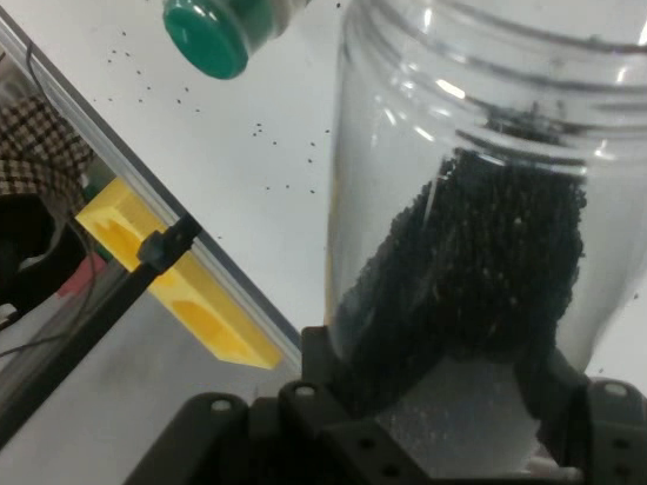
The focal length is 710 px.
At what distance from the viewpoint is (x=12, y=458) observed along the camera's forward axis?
1.78 m

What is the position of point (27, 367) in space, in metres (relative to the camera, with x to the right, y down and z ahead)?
(-0.942, 0.399, 2.264)

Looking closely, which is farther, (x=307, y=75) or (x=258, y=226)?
(x=258, y=226)

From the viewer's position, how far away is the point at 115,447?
4.933 ft

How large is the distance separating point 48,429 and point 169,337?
1.266 ft

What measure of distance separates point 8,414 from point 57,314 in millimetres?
1864

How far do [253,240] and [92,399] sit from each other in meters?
1.30

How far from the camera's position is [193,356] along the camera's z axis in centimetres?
160.4

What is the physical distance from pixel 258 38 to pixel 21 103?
3.640 ft

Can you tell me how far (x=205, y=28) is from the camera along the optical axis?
0.825 ft

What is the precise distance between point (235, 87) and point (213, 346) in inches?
24.48

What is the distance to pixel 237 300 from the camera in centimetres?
88.6

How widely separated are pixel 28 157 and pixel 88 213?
0.39 meters

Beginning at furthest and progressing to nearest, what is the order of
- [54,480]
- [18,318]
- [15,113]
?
[54,480] → [18,318] → [15,113]

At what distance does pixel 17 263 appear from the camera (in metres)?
1.17

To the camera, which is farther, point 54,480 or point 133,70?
point 54,480

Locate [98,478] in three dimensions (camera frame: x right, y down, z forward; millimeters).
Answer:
(-459, 481, 1457)

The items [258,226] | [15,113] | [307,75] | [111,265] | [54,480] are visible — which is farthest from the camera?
[111,265]

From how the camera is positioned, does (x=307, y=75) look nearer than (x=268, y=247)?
Yes

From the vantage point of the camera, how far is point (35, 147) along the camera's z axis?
1231mm

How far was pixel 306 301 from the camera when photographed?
663 mm

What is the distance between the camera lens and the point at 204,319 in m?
0.99

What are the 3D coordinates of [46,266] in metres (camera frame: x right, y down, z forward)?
(-0.499, 0.043, 1.276)
